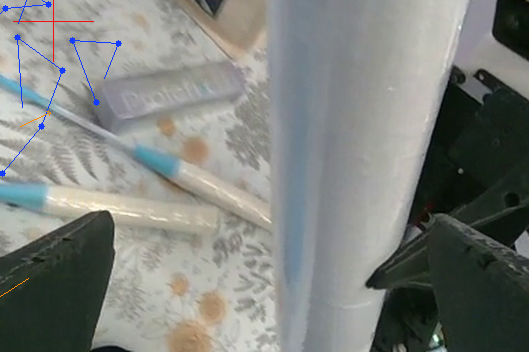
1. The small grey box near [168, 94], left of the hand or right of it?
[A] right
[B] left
B
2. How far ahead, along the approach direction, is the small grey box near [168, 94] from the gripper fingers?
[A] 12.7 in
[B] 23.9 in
A
